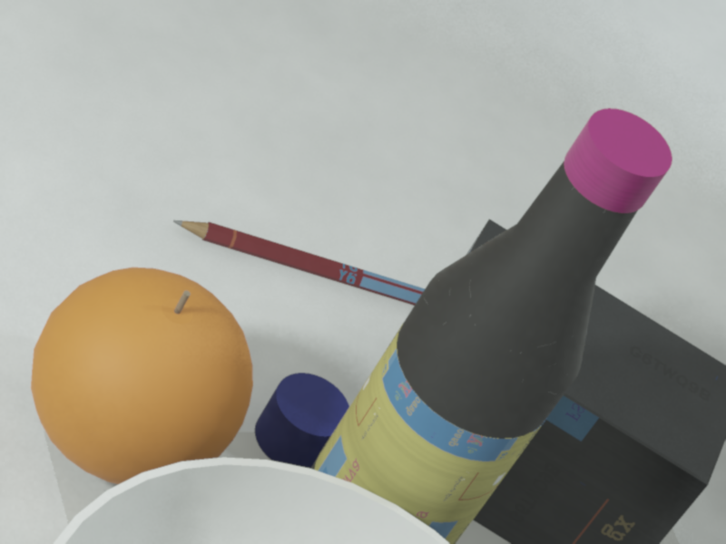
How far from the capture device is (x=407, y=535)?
82.0 centimetres

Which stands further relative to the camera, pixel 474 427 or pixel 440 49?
pixel 440 49

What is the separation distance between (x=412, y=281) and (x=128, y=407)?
0.224 m

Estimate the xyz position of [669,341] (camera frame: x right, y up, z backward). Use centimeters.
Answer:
(12.1, -2.7, -92.6)

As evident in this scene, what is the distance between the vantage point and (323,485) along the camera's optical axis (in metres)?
0.815

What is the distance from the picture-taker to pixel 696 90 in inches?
47.42

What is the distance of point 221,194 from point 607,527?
225 millimetres

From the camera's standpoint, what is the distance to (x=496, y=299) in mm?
773

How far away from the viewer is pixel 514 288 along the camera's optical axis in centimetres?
77.0

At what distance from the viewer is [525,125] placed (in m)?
1.125

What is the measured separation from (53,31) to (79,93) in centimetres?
3.8

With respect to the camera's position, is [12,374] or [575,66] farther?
[575,66]

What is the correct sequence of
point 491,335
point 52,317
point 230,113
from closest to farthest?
point 491,335
point 52,317
point 230,113

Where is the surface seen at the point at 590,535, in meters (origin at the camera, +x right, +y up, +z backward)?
(0.089, -0.103, -0.915)

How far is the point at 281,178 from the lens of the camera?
1.026 m

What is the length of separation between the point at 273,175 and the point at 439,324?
0.255 m

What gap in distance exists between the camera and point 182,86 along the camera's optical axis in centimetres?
104.1

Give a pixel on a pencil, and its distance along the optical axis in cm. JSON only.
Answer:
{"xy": [303, 261], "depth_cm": 98.6}
